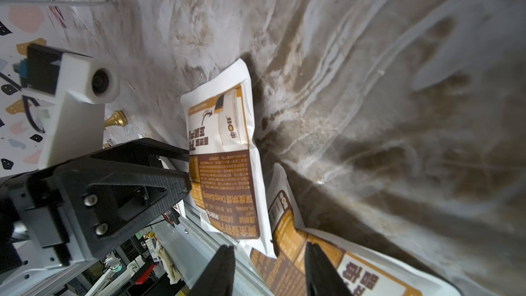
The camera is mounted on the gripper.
Depth estimate for the gold chess pawn, please. Answer: approximately 35 centimeters
Is the gold chess pawn leftward or rightward of the gripper? Answer: left
